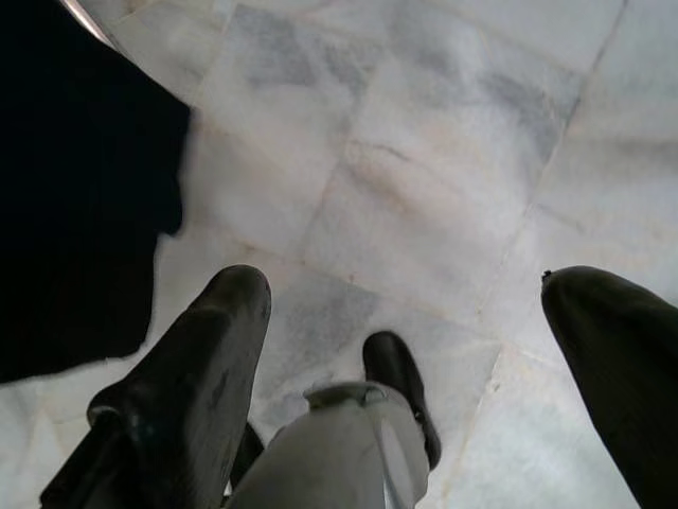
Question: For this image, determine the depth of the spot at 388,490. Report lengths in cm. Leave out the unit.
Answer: 22.3

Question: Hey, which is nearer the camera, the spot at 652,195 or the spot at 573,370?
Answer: spot at 573,370

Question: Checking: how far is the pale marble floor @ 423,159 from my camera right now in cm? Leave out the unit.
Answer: 61.4

